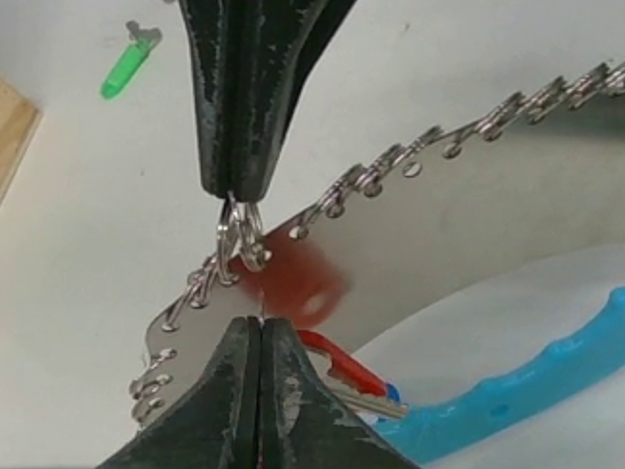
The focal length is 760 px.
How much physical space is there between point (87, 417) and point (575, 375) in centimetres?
22.7

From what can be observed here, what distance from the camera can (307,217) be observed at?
167 mm

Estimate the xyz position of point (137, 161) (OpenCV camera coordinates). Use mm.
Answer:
(-104, -43, 443)

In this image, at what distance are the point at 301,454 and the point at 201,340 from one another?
97 millimetres

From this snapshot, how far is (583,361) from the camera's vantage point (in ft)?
0.755

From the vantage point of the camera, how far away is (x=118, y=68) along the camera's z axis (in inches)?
19.86

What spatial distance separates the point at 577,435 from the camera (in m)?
0.241

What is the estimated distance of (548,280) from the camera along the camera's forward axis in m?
0.274

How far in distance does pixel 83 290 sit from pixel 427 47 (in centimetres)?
22.1

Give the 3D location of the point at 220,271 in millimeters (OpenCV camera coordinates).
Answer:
(-21, 8, 168)

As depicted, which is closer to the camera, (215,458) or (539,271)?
(215,458)

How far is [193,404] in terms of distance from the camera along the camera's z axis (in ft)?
0.320

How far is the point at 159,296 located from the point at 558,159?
24.4 cm

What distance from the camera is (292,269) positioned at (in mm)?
171

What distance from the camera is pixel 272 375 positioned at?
0.110 metres

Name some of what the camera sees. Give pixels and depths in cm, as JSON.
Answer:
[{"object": "shiny metal plate", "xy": [514, 209], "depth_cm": 17.8}]

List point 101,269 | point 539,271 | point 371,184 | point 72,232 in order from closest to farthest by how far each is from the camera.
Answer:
point 371,184, point 539,271, point 101,269, point 72,232

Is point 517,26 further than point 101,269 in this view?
No
